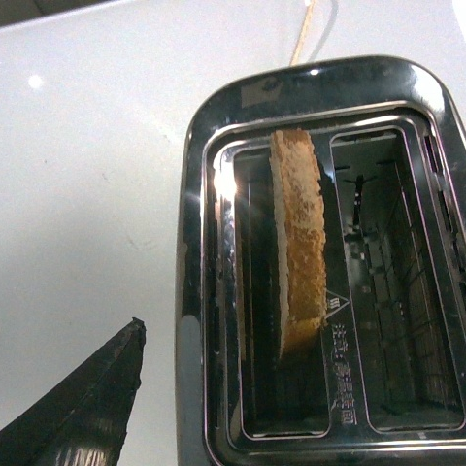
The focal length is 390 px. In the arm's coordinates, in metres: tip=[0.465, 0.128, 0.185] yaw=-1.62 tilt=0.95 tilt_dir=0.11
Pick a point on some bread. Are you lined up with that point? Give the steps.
Bread: pixel (299, 263)
Where the gripper would land if it went straight down: (314, 359)
Error right in the image ≈ -0.002 m
Error up in the image ≈ 0.031 m
Image right, in the arm's axes = (cos(yaw), sin(yaw)) = (cos(-1.62), sin(-1.62)) = (-0.049, -0.999)
Image up, in the arm's axes = (-sin(yaw), cos(yaw)) = (0.999, -0.049)
Move = error right · image right + error up · image up = -0.002 · (-0.049, -0.999) + 0.031 · (0.999, -0.049) = (0.031, 0.000) m
New position = tip + move = (0.465, 0.128) + (0.031, 0.000) = (0.496, 0.128) m
Length of the move = √(0.031² + 0.000²) = 0.031 m
Lined up (within 0.02 m)? 0.031 ≥ 0.02, so no
